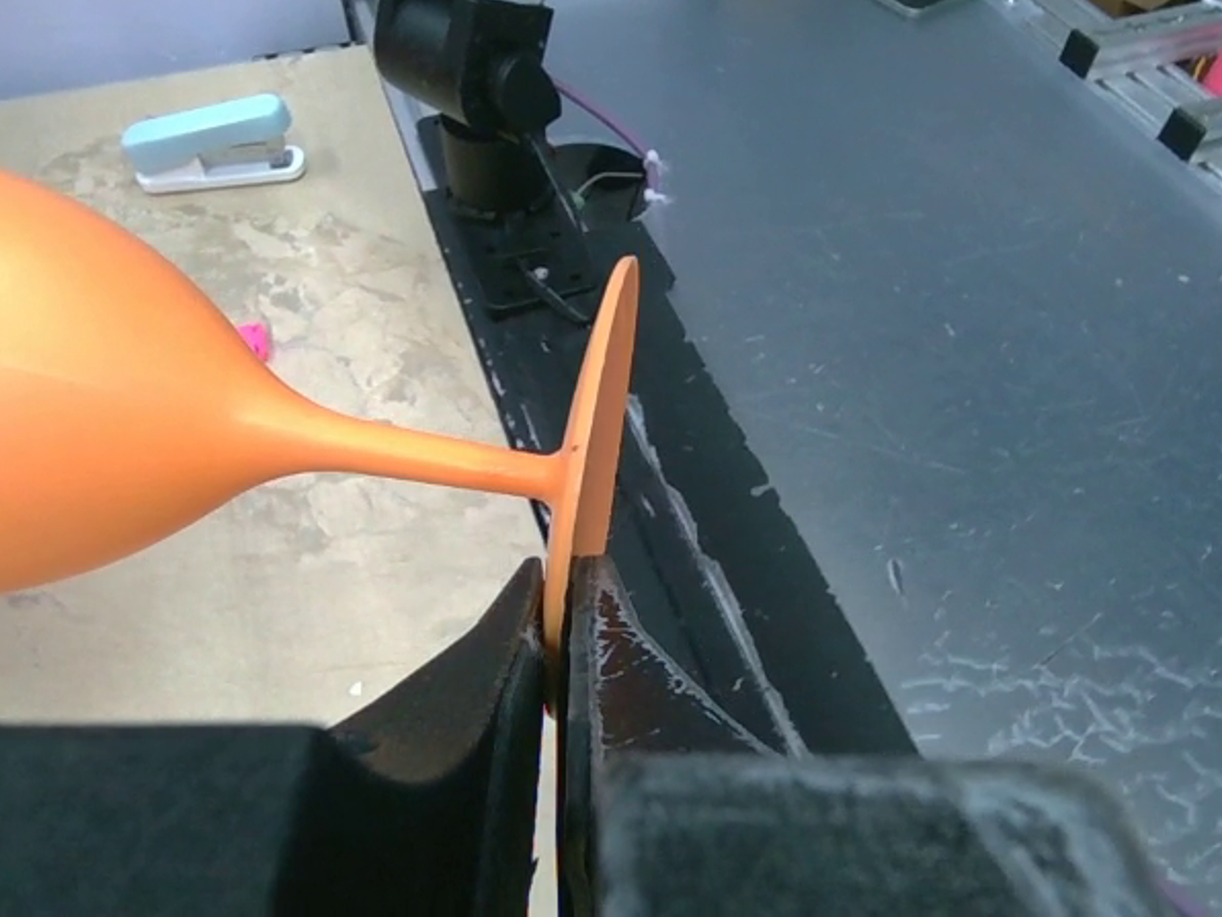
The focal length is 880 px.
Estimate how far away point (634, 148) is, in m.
0.60
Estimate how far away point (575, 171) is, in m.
0.57
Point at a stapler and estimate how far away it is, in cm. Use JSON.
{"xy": [218, 146], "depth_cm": 56.0}
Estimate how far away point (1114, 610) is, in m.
0.40
